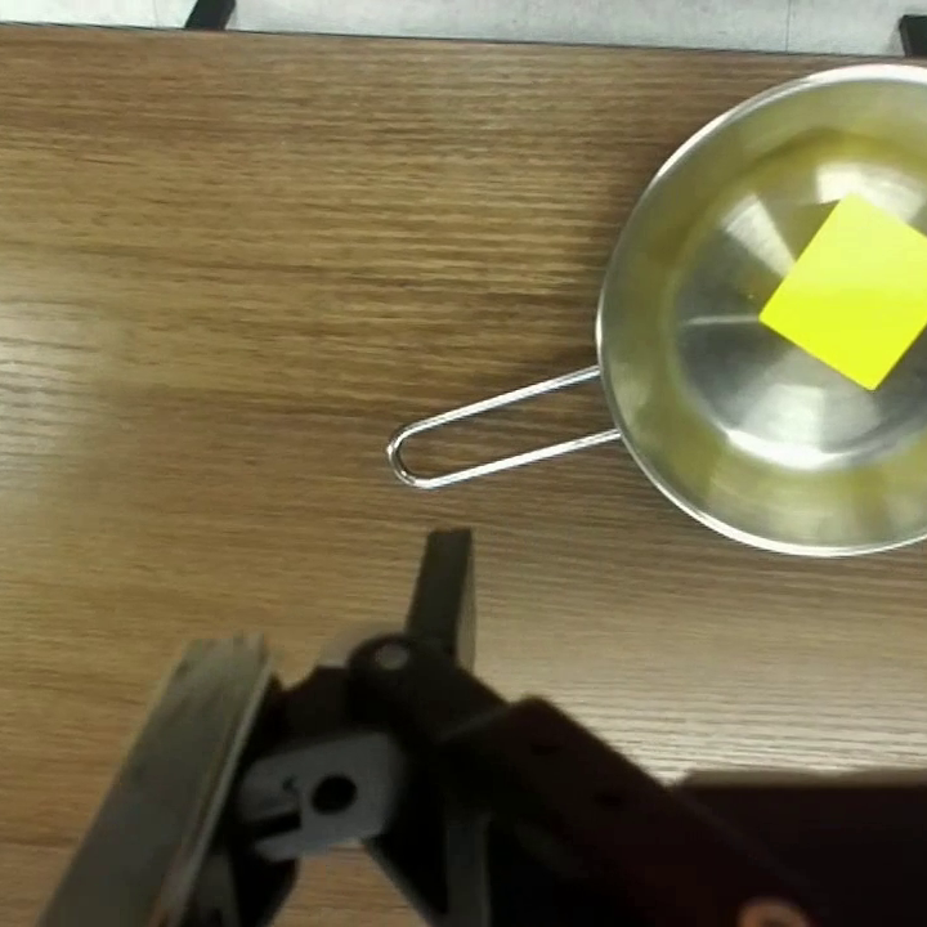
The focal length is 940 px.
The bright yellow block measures 3.9 centimeters across.
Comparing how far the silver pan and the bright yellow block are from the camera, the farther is the silver pan.
